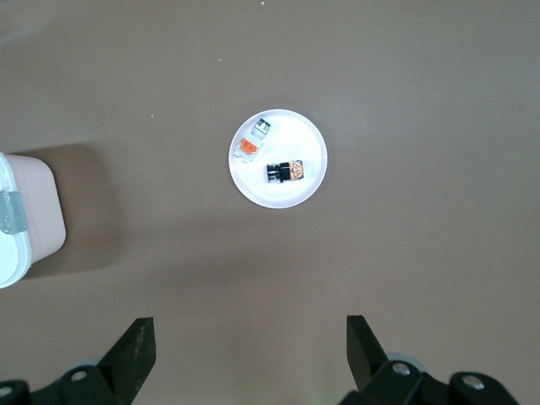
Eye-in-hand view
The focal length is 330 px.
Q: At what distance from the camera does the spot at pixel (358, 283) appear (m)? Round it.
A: 0.65 metres
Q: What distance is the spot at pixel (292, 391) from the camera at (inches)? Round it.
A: 27 inches
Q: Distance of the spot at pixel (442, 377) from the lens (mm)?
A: 670 millimetres
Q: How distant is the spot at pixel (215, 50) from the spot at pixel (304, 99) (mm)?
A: 190 millimetres
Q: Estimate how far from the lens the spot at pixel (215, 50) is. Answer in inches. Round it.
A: 24 inches
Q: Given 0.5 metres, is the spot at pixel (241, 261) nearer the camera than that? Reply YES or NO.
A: NO
